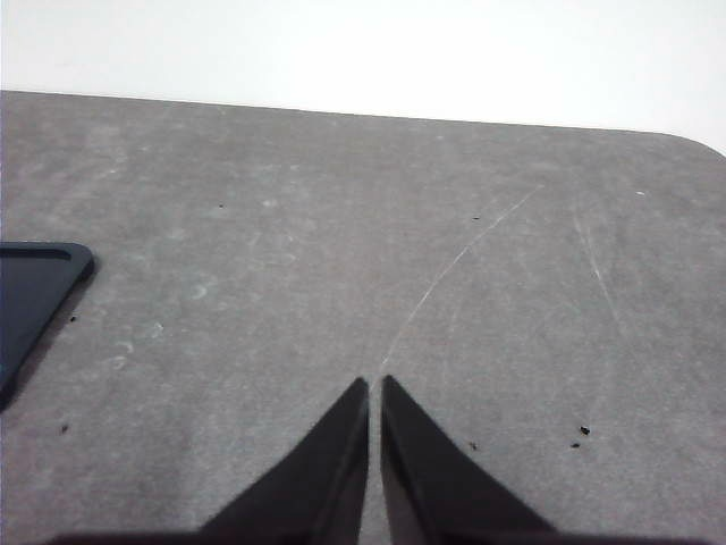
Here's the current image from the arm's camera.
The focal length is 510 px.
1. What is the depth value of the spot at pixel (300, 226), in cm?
42.4
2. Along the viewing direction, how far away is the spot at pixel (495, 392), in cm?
28.6
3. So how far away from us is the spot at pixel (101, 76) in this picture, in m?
0.654
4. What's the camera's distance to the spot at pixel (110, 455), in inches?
9.2
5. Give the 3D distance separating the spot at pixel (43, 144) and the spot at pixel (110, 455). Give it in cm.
41.3
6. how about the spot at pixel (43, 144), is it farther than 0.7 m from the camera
no
